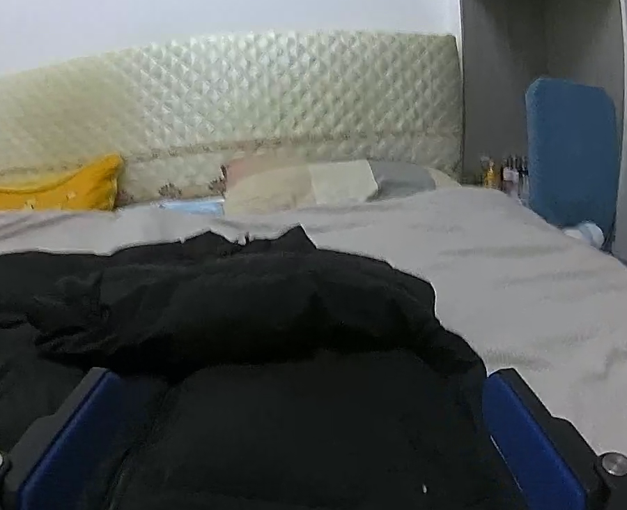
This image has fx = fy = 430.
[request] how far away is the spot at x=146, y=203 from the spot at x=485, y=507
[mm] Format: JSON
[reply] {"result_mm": 1306}
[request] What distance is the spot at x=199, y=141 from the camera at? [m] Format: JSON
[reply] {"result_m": 1.283}
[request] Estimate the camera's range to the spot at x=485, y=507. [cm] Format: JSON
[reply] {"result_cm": 23.0}
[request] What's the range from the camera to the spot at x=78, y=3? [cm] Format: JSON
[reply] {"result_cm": 114.5}
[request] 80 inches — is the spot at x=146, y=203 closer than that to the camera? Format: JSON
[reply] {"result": true}
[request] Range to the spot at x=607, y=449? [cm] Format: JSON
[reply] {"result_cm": 28.9}
